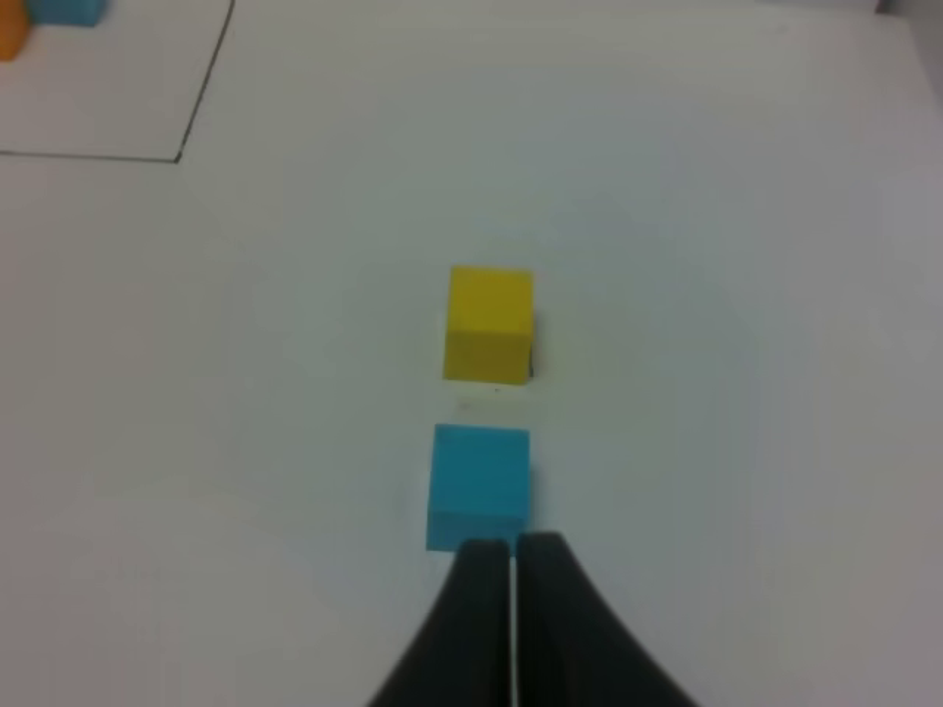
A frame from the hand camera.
the blue cube at <479, 488> z-depth: 355mm
width across the yellow cube at <486, 326>: 40mm
distance camera to the yellow cube at <486, 326>: 403mm
